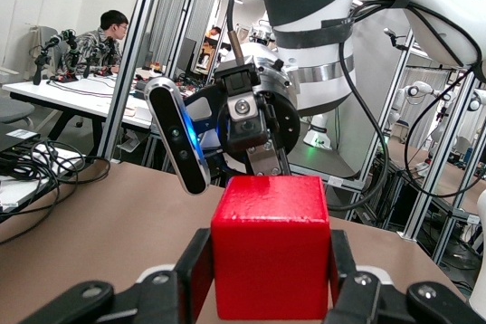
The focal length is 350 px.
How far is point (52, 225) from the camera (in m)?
0.775
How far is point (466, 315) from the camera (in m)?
0.096
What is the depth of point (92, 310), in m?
0.099
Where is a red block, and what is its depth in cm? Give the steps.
Position in the image: (270, 222)
Opposite edges: (213, 247), (329, 247)
Apparent size = 329 - 213 = 116 px
Physical size: about 4.8 cm
Distance = focal length * physical size / apparent size = 350 * 4.8 / 116 = 14.5 cm
